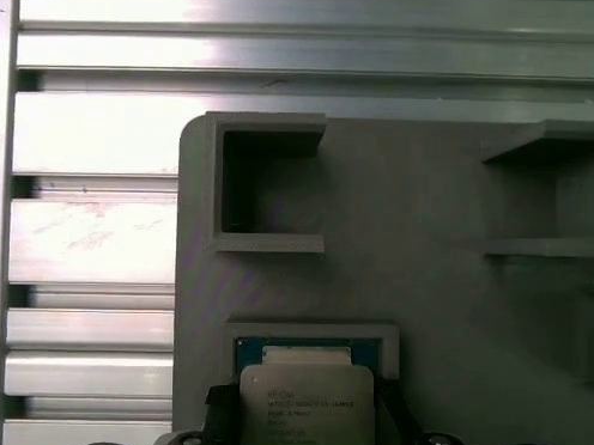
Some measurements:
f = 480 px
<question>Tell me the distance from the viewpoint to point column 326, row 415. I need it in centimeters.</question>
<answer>15 cm</answer>
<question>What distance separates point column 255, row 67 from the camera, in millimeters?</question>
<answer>177 mm</answer>
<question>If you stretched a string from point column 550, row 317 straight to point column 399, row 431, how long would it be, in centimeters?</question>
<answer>8 cm</answer>
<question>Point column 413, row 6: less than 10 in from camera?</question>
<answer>yes</answer>
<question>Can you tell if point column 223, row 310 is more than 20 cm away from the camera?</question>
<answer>no</answer>
